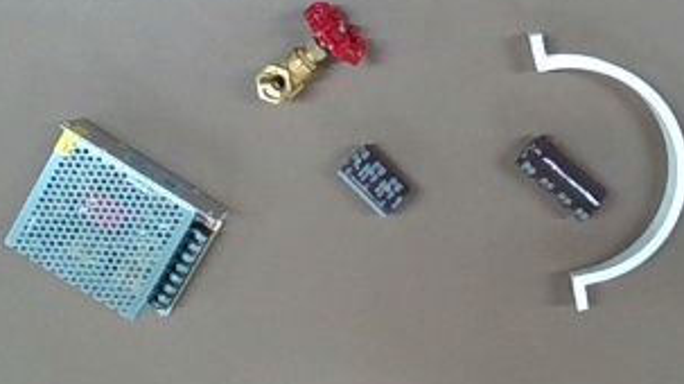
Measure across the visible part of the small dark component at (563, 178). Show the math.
Real size ≈ 6.2 cm
Edge pixels: (528, 148), (596, 207)
Size in pixels = √((596 − 528)² + (207 − 148)²) = 90 px
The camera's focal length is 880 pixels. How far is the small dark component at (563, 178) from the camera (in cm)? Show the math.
Distance from the camera = focal length × real size / size in pixels = 880 × 6.2 / 90 = 60.6 cm
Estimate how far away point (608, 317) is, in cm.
64.3
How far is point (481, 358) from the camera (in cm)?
65.3
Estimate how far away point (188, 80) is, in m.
0.637
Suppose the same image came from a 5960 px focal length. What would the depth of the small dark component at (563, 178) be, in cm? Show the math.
Distance from the camera = focal length × real size / size in pixels = 5960 × 6.2 / 90 = 410.6 cm
